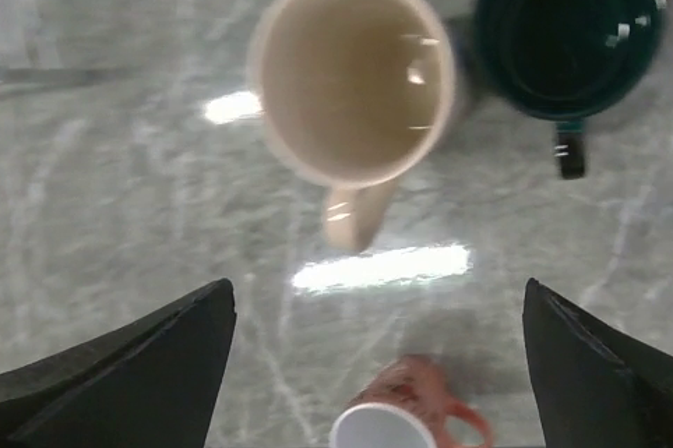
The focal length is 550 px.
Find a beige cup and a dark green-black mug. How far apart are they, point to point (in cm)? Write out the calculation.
Beige cup: pixel (358, 77), depth ~ 31.5 cm
Dark green-black mug: pixel (571, 3), depth ~ 32.0 cm
Gap in the image plane ~ 13.3 cm
Depth gap = 32.0 - 31.5 = 0.5 cm
Total distance = sqrt(gap in the image plane**2 + depth gap**2) = sqrt(13.3**2 + 0.5**2) = 13.3 cm
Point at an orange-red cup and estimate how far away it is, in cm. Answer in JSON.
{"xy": [388, 440], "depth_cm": 34.3}
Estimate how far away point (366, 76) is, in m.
0.33
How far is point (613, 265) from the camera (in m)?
0.36
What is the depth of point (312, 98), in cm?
27.1
